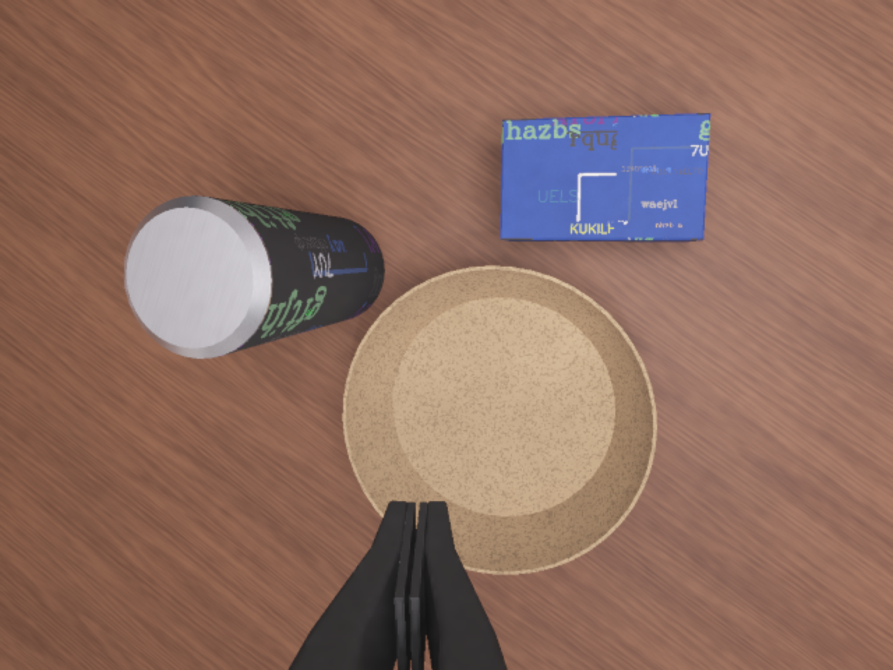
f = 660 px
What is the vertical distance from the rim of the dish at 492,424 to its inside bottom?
Around 3.0 cm.

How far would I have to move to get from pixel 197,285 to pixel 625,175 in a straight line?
Around 17.1 cm.

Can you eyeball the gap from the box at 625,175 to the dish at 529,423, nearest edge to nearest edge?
Around 1.2 cm.

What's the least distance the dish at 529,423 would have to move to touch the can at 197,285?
Around 1.2 cm.

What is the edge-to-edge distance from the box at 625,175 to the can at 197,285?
Around 6.4 cm.

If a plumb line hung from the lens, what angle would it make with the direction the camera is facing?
Around 13 deg.

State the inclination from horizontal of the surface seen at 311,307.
Around 90 deg.

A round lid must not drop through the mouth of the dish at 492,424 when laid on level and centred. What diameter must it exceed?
Around 14.0 cm.

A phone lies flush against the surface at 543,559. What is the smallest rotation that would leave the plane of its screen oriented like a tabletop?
Around 69 deg.

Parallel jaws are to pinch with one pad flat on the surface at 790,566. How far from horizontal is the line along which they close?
Around 90 deg.

